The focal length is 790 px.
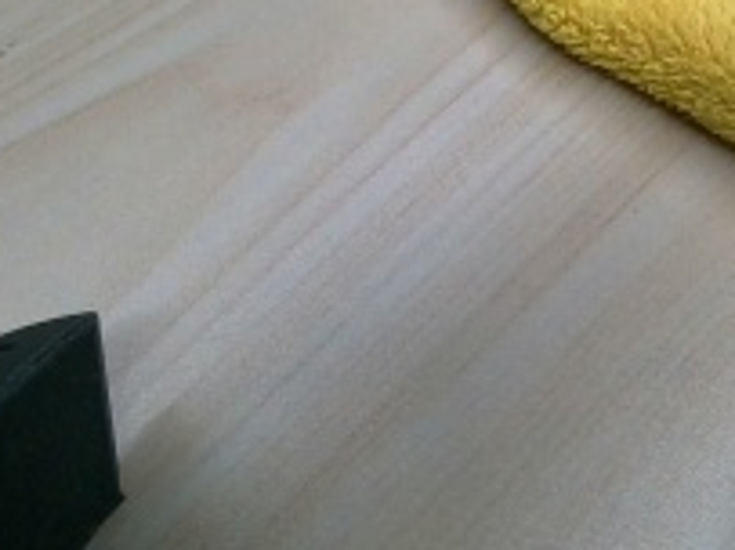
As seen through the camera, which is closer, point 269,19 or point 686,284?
point 686,284

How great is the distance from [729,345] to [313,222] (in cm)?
6.1

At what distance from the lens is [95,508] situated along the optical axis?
89 mm

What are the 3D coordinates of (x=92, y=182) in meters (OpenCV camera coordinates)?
(-0.041, -0.014, 0.122)

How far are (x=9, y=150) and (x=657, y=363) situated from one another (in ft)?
0.333

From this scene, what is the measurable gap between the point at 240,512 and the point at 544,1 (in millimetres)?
89

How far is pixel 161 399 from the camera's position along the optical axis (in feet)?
0.344

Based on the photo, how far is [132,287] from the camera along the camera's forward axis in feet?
0.369

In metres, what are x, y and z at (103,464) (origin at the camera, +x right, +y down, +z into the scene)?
(-0.029, 0.021, 0.087)

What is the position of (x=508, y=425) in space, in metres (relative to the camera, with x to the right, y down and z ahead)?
(0.018, 0.019, 0.100)

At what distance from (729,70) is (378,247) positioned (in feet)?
0.185

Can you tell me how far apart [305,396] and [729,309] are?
0.194ft

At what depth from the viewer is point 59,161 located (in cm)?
12.4

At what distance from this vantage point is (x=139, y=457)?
0.101 meters

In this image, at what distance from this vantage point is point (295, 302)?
4.33 inches

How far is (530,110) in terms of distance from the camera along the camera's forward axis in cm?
12.3

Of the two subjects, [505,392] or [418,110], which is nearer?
[505,392]

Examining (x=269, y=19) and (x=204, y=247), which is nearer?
(x=204, y=247)

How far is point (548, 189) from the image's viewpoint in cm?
11.6

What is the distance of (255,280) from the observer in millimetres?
112

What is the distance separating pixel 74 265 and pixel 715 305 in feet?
0.296
